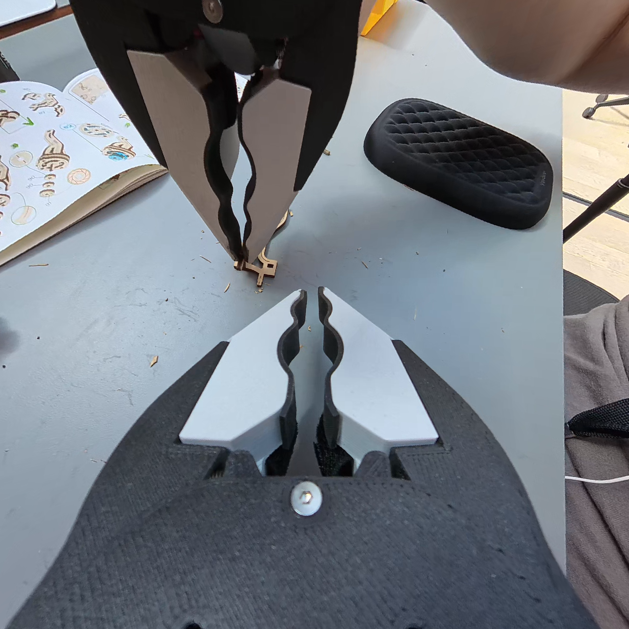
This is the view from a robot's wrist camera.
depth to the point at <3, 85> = 0.210 metres.
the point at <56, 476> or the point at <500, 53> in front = The point at <56, 476>.
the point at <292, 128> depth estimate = 0.105 metres.
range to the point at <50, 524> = 0.116 metres.
